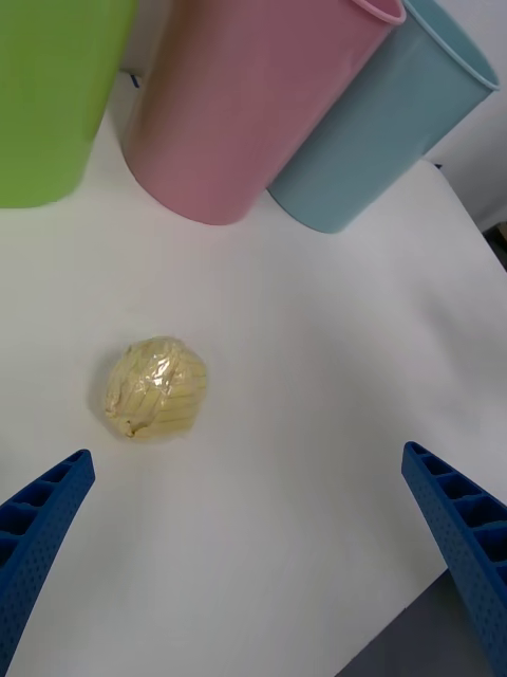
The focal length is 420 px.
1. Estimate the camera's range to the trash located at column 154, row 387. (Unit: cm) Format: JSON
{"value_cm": 24.6}
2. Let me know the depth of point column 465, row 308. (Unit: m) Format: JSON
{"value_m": 0.648}
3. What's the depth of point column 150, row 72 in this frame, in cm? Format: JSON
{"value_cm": 34.7}
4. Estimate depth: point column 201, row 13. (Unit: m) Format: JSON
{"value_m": 0.285}
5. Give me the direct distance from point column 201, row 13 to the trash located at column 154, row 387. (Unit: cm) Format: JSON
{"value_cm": 25.8}
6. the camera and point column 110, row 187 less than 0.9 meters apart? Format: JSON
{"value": true}
